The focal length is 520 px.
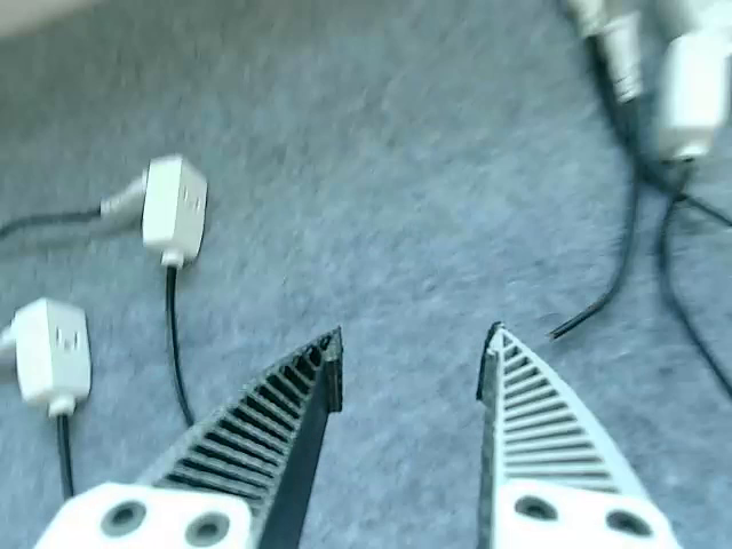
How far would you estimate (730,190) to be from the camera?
0.23m

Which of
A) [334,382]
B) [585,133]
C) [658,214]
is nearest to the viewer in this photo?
[334,382]

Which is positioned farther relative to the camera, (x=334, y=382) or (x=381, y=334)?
(x=381, y=334)

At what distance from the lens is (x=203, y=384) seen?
0.26 metres

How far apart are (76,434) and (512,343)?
24.6 centimetres

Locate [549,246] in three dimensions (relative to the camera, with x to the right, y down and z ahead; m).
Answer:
(0.084, -0.013, 0.237)

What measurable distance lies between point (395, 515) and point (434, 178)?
0.520 feet

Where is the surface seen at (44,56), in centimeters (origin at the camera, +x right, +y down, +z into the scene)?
(-24.0, -16.3, 38.6)

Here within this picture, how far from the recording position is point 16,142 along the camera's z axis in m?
0.36

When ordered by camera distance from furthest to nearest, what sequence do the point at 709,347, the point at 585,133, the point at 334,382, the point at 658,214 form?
1. the point at 585,133
2. the point at 658,214
3. the point at 709,347
4. the point at 334,382

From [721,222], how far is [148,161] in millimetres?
308

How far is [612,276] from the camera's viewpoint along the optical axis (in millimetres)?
226

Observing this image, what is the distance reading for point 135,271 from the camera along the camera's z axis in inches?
11.59

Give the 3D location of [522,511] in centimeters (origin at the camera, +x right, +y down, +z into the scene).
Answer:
(2.3, 3.4, 7.5)

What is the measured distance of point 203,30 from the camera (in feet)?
1.15

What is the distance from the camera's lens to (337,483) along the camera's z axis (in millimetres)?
224

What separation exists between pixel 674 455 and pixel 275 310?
0.18 m

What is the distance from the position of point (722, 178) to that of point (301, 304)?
20.1 cm

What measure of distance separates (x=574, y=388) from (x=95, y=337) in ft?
0.81

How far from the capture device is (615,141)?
0.813 ft

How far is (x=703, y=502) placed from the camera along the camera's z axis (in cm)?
18.7

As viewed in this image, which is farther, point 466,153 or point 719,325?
point 466,153

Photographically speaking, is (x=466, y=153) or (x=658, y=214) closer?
(x=658, y=214)
